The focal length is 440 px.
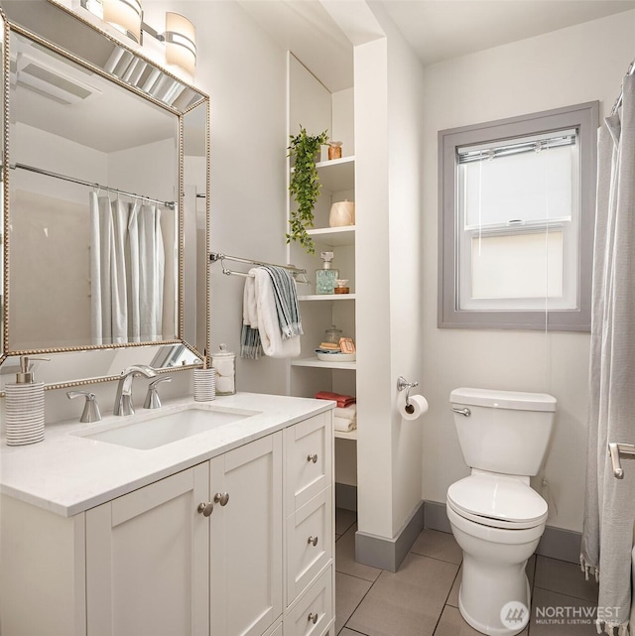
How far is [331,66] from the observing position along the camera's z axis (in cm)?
255

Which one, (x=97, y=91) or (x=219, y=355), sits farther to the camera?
(x=219, y=355)

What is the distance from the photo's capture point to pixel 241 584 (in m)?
1.13

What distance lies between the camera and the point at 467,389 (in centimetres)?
223

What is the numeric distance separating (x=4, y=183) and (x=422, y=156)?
200cm

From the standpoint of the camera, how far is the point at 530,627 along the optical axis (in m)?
1.68

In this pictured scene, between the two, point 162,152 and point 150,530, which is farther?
point 162,152

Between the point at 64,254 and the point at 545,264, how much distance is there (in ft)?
6.98

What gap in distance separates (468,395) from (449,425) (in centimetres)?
38

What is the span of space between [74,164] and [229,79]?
95cm

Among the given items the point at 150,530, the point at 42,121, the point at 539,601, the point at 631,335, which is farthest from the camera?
the point at 539,601

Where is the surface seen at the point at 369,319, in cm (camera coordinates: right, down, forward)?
(24, 1, 207)

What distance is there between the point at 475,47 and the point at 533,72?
326mm

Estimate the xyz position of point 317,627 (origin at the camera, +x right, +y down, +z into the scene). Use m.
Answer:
(0.00, 1.05, 1.50)

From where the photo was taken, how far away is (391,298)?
2020 millimetres

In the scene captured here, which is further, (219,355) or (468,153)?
(468,153)

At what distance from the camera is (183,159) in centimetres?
165

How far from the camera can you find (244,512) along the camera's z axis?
114 cm

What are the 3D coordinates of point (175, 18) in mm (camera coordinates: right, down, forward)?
(-505, -1063, 1570)

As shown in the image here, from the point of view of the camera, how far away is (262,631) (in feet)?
3.93

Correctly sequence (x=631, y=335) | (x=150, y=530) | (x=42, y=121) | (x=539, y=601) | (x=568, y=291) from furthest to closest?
(x=568, y=291)
(x=539, y=601)
(x=631, y=335)
(x=42, y=121)
(x=150, y=530)

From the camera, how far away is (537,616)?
68.4 inches

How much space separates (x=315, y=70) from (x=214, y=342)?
1767 mm
